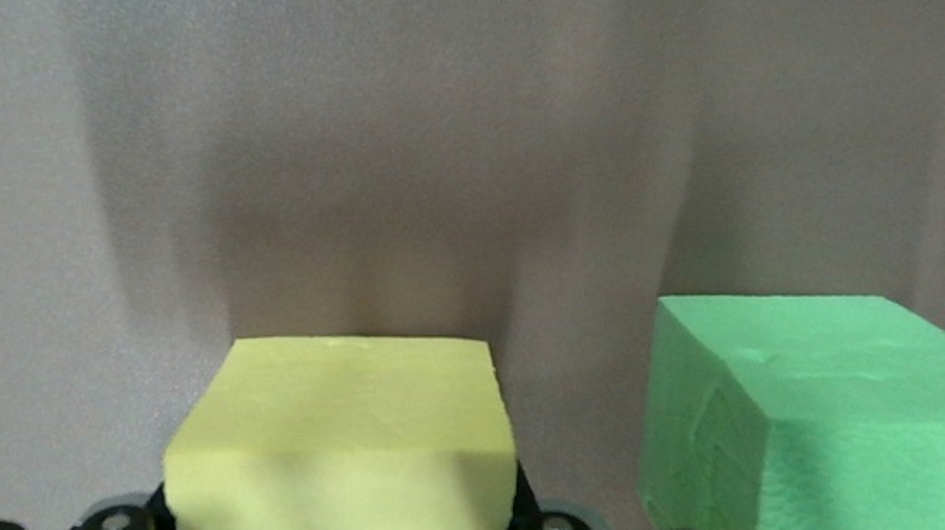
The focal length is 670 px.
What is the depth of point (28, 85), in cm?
14.8
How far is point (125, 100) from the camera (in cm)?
15.1
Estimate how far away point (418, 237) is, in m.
0.17
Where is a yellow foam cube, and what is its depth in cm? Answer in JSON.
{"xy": [341, 470], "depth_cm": 11.2}
